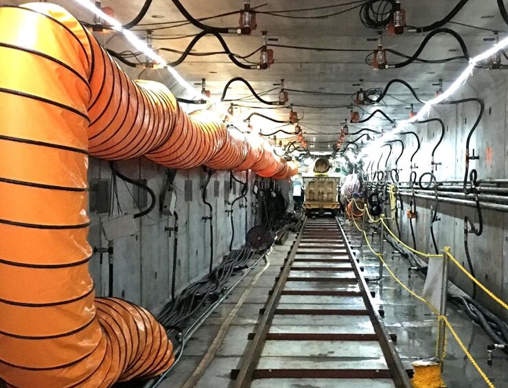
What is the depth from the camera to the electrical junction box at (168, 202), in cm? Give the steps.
Opposite edges: (170, 190), (168, 215)
Physical span across the view ≈ 37.2 cm
Apparent span = √((170 − 168)² + (215 − 190)²) = 25 px
Focal length ≈ 450 px
Distance = focal length × physical span ÷ apparent span = 450 × 37.2 ÷ 25 = 669.6 cm
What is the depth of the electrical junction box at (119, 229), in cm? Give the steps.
Opposite edges: (102, 231), (136, 222)
Physical span across the view ≈ 38.0 cm
Apparent span = √((136 − 102)² + (231 − 222)²) = 35 px
Distance = focal length × physical span ÷ apparent span = 450 × 38.0 ÷ 35 = 488.6 cm
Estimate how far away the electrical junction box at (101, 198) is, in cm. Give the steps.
Opposite edges: (100, 177), (100, 213)
Physical span across the view ≈ 39.4 cm
Apparent span = 213 − 177 = 36 px
Distance = focal length × physical span ÷ apparent span = 450 × 39.4 ÷ 36 = 492.5 cm
